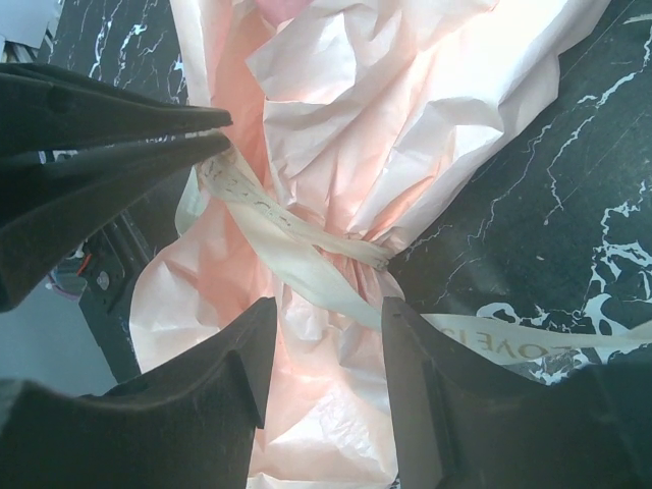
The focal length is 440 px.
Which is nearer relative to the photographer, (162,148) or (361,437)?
(162,148)

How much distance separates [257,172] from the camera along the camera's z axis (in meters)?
0.21

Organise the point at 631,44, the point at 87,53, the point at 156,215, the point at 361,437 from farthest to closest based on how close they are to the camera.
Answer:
the point at 87,53 > the point at 156,215 > the point at 361,437 > the point at 631,44

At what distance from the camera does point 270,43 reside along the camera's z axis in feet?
0.52

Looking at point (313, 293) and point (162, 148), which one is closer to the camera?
point (162, 148)

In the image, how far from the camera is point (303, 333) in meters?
0.22

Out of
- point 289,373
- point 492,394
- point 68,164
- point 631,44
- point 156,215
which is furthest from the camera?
point 156,215

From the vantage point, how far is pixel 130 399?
6.1 centimetres

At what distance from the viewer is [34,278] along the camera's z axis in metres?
0.12

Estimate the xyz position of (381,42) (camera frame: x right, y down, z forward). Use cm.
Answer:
(2.1, -7.7, 16.8)

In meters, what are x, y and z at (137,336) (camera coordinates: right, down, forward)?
(-0.096, 0.047, 0.225)

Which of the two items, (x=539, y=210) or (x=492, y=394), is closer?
(x=492, y=394)

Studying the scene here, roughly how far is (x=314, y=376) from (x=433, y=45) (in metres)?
0.18

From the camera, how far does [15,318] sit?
648 mm

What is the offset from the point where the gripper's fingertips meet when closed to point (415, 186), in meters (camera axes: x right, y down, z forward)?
(0.039, -0.046, 0.046)

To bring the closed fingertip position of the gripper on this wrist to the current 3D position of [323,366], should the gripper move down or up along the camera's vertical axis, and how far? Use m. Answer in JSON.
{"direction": "down", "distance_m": 0.045}

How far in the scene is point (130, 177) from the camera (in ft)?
0.52

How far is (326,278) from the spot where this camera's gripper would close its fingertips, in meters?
0.05

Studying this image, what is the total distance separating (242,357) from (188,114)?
0.362ft

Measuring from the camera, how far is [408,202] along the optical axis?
19.9 centimetres

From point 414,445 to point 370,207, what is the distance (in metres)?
0.12

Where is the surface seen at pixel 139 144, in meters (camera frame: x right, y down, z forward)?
(-0.075, -0.040, 0.177)

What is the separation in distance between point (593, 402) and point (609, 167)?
195 mm

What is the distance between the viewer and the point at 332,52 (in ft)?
0.54

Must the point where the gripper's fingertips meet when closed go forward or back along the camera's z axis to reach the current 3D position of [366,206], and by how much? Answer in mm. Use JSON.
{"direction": "forward", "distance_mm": 51}

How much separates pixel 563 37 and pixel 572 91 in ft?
0.15

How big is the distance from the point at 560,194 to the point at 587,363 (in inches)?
3.16
